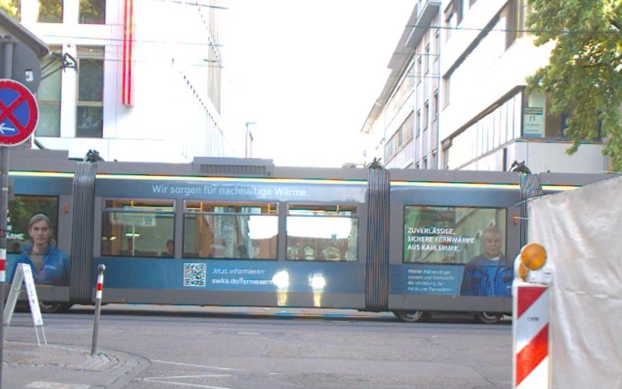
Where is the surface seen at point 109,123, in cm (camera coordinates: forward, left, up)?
(3521, 643, 215)

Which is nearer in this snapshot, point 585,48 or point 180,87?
point 585,48

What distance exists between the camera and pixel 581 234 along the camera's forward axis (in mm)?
7859

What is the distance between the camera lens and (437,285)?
2443 centimetres

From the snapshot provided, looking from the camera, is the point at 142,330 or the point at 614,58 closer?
the point at 142,330

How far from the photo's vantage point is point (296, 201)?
80.4 ft

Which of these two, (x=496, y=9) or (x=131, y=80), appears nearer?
(x=131, y=80)

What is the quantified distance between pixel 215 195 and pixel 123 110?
1161 cm

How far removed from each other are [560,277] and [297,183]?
1654 cm

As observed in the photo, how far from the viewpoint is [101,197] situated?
2455cm

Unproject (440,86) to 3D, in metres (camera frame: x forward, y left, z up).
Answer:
(55.59, -6.50, 5.14)

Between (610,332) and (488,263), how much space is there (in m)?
17.6

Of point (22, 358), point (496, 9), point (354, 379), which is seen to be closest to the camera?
point (354, 379)

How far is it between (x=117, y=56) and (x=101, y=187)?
11506 millimetres

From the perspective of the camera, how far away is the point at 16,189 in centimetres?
2448

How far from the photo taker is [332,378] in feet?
44.2

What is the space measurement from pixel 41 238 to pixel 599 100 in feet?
51.3

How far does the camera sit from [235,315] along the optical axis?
87.6ft

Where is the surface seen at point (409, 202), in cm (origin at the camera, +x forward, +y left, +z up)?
(2458, -222, -18)

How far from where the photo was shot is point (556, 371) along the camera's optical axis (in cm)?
846

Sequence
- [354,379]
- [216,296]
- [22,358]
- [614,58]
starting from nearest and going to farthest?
[354,379], [22,358], [216,296], [614,58]

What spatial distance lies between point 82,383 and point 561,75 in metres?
21.3

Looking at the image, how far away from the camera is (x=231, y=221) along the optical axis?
24407 millimetres
